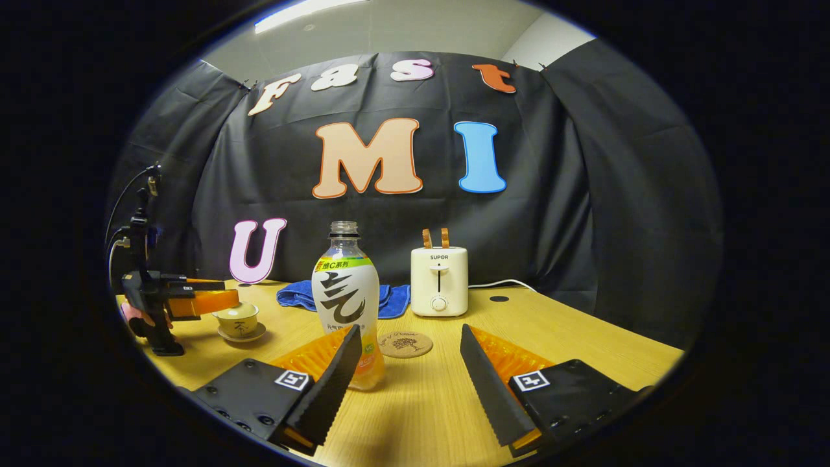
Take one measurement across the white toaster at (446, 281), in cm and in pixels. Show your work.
True span ~ 13.4 cm
Edges: (410, 281), (467, 281)
Span in pixels = 467 - 410 = 57 px
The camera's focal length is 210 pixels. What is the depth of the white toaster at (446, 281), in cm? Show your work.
Depth = focal length * true span / span in pixels = 210 * 13.4 / 57 = 49.4 cm
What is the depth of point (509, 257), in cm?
75.2
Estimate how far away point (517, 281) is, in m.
0.722
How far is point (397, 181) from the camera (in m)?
0.759
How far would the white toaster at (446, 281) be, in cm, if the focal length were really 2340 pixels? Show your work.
Depth = focal length * true span / span in pixels = 2340 * 13.4 / 57 = 550.1 cm
